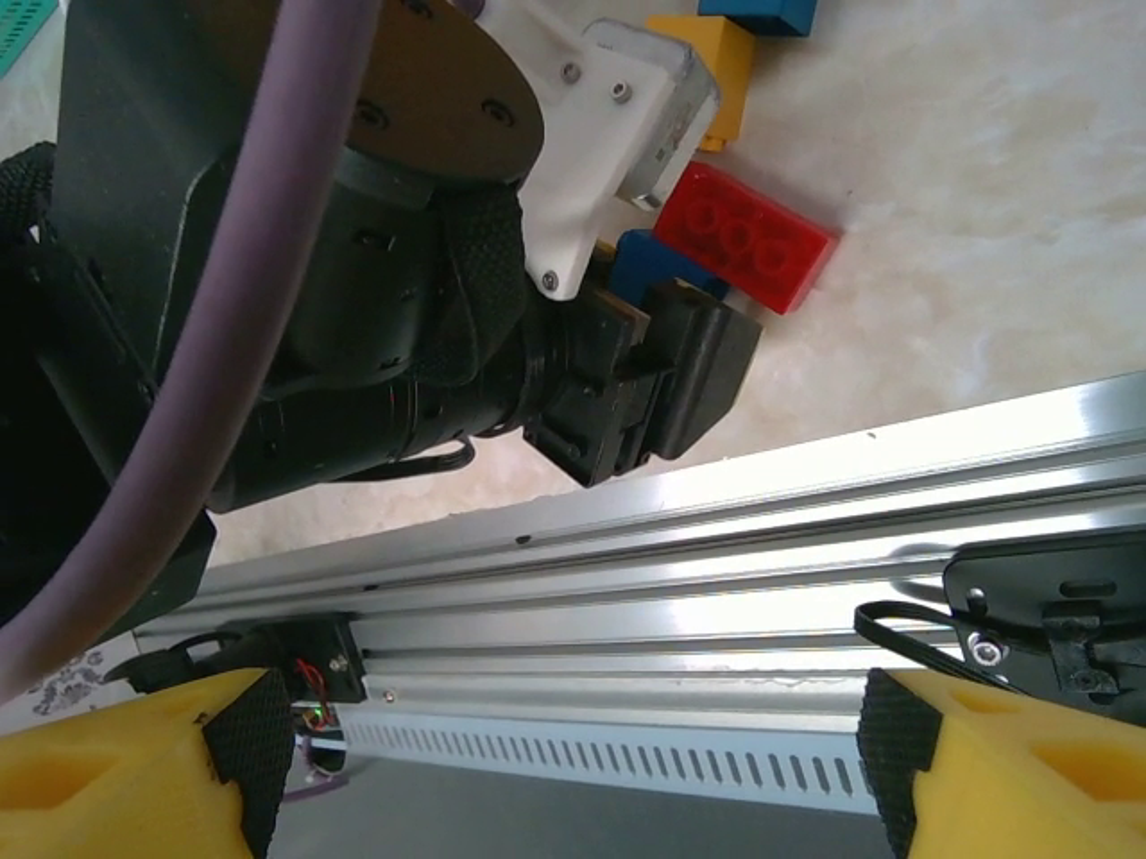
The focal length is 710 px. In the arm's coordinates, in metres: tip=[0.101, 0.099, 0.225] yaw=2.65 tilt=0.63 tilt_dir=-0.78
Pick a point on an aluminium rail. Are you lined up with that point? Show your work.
Aluminium rail: at (717, 593)
Spot straight below the gripper: (907, 396)
Offset right in the image ≈ -0.073 m
Offset up in the image ≈ -0.106 m
Image right, in the arm's axes = (cos(yaw), sin(yaw)) = (cos(2.65), sin(2.65)) = (-0.882, 0.472)
Image up, in the arm's axes = (-sin(yaw), cos(yaw)) = (-0.472, -0.882)
Move = offset right * image right + offset up * image up = -0.073 * (-0.882, 0.472) + (-0.106) * (-0.472, -0.882) = (0.114, 0.059) m
New position = tip + move = (0.101, 0.099) + (0.114, 0.059) = (0.215, 0.158) m
Length of the move = sqrt(0.114^2 + 0.059^2) = 0.128 m
Lined up (within 0.02 m)? 0.128 >= 0.02, so no
